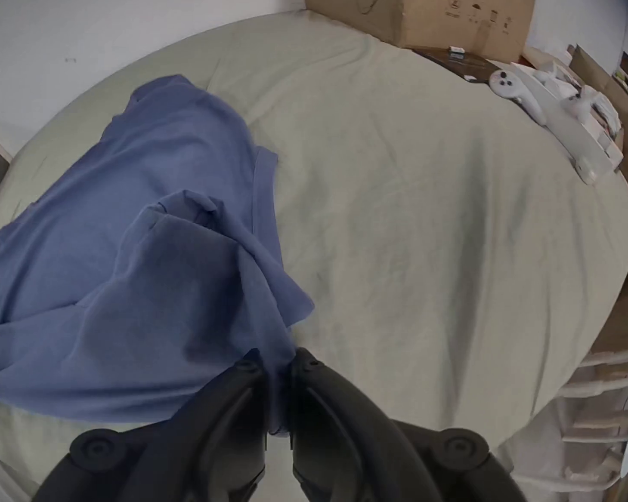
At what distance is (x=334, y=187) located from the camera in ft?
0.70

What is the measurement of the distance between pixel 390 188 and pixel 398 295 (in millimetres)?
97

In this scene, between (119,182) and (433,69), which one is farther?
(433,69)

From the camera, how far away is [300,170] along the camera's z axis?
22.2cm

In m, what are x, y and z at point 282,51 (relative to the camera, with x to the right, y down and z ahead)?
(-0.047, -0.394, 0.375)

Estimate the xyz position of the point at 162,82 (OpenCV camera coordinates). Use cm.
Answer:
(-21.8, -25.9, 26.1)

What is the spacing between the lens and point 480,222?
0.19 m

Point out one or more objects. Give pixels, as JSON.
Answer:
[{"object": "shirt", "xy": [114, 277]}]

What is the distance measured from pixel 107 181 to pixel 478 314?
0.40 meters

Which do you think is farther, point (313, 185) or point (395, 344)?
point (313, 185)

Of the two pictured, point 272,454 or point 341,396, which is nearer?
point 341,396

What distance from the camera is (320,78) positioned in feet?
1.00

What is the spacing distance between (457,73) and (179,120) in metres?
0.50

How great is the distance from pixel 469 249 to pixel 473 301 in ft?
0.15

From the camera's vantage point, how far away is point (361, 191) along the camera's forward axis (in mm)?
210

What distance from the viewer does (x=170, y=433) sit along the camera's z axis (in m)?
0.04

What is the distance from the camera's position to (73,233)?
0.645ft

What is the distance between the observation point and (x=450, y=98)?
0.29 meters
